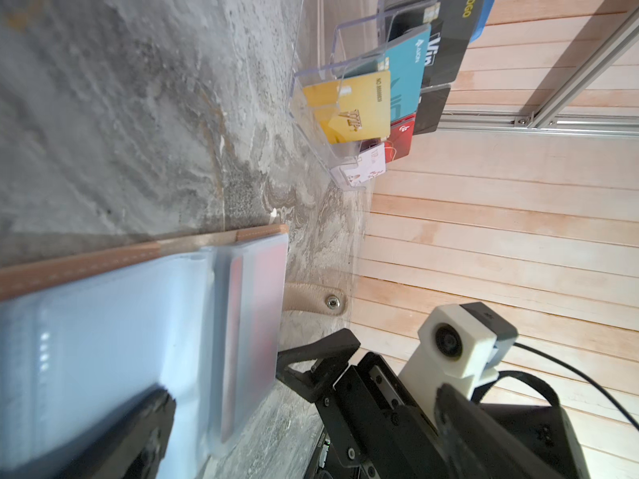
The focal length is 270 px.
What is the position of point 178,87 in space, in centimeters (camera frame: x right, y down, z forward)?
(-4.6, -4.6, 8.6)

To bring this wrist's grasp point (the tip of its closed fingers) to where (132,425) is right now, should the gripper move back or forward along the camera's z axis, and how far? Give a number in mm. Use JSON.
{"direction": "back", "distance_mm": 22}

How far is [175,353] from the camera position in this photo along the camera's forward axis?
0.294 ft

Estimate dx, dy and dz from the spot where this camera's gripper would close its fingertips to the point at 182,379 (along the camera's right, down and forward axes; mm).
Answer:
(-43, -5, 2)

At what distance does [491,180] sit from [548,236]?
193mm

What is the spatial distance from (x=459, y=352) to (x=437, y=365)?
0.026 m

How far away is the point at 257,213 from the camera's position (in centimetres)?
14.8

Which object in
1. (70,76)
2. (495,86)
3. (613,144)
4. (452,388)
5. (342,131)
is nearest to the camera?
(70,76)

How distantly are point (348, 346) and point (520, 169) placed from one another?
79.4 centimetres

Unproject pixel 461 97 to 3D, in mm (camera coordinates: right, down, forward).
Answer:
(357, -338, 724)

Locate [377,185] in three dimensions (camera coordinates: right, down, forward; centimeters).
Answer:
(17.4, -15.3, 85.0)

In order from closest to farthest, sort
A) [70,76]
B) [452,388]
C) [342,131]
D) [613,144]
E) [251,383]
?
[70,76], [452,388], [251,383], [342,131], [613,144]

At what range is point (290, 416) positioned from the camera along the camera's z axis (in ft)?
0.916

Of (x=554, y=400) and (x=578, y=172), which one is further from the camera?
(x=578, y=172)

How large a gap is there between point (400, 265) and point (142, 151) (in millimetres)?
805

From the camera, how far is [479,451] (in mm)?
72

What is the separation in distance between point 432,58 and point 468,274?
70.0 centimetres

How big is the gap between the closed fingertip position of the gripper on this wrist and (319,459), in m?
0.501

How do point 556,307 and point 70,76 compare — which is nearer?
point 70,76

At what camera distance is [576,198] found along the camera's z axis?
0.738m

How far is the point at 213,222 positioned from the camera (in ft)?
0.367

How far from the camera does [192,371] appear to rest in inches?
3.88

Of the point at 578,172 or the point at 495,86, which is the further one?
the point at 578,172

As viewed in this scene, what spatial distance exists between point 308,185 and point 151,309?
0.166m

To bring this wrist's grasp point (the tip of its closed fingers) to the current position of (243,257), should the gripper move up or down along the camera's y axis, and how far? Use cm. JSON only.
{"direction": "up", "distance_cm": 4.6}

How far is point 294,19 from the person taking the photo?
157mm

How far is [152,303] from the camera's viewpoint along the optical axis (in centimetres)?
7.7
